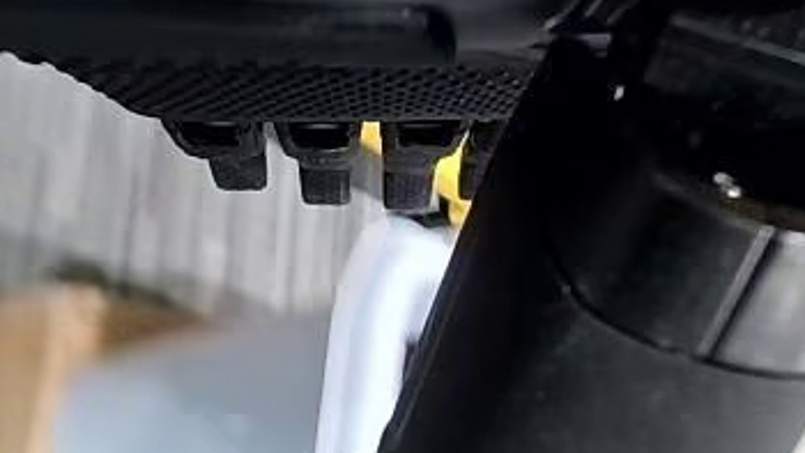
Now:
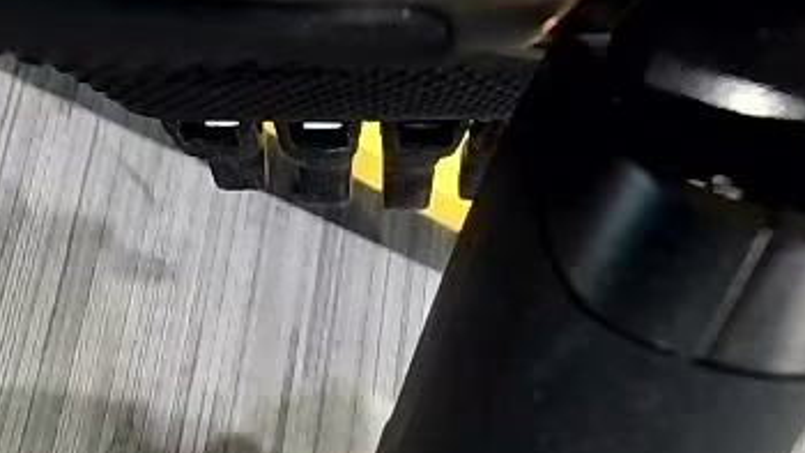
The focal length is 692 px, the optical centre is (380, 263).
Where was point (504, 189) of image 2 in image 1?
on the gripper
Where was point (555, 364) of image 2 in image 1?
on the gripper
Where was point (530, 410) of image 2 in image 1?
on the gripper
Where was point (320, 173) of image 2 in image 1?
on the gripper
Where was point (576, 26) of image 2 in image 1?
on the gripper
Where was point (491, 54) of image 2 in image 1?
on the gripper
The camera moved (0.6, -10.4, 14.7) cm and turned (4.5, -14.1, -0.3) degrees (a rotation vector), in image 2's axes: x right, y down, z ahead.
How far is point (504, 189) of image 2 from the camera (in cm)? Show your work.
In image 1: it moves with the camera, so can't triangulate
Depth: about 6.3 cm
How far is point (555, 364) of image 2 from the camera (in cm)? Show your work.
In image 1: it moves with the camera, so can't triangulate
Depth: about 6.0 cm
